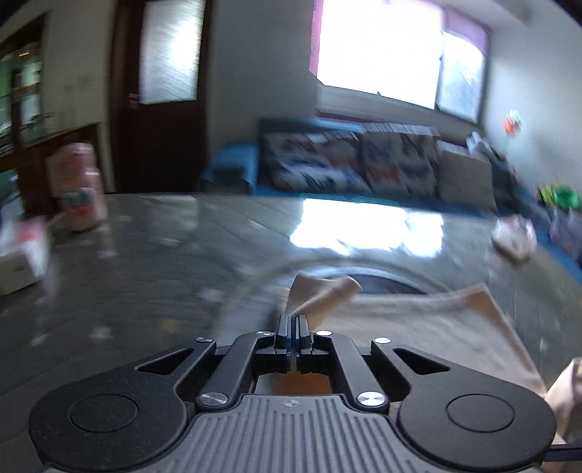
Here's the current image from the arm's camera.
Any garment in view? Answer in JSON.
=> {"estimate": true}
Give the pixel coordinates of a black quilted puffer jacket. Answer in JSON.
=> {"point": null}
